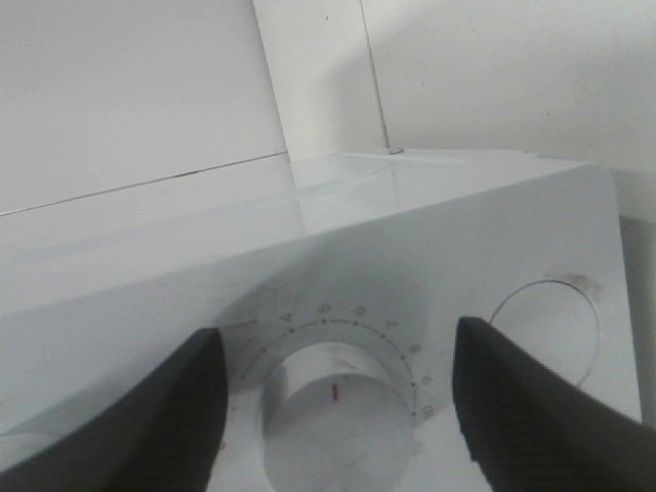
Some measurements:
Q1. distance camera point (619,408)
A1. 5.9 inches

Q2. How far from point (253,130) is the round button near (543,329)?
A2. 30.2 inches

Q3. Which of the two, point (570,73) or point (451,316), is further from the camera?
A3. point (570,73)

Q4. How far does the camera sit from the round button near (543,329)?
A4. 5.6 inches

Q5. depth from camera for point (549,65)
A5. 7.4 inches

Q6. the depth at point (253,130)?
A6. 34.0 inches

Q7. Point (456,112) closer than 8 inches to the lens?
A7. no

